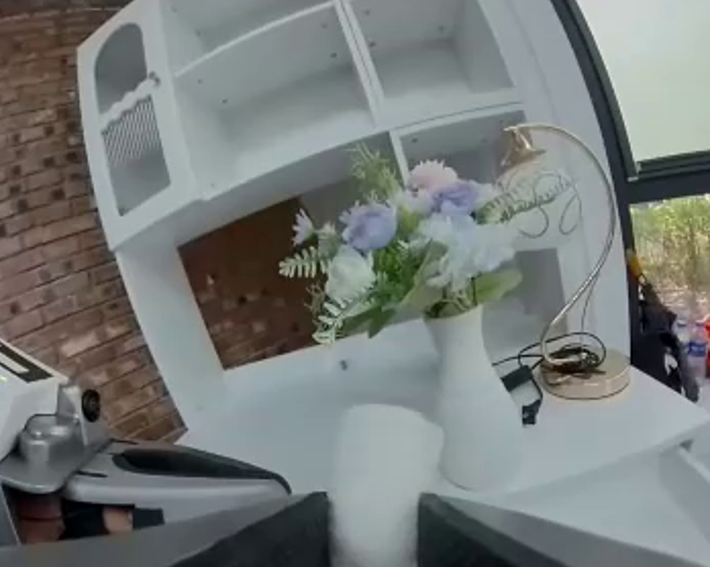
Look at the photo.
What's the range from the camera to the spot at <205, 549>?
1.9 in
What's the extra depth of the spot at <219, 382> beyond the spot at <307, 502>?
32.0 in
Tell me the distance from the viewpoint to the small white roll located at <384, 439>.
4.0 in
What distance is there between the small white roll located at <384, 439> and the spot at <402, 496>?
0.9 in
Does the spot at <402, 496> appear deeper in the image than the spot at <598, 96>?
no
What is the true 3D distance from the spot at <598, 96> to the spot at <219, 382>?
58.8 in
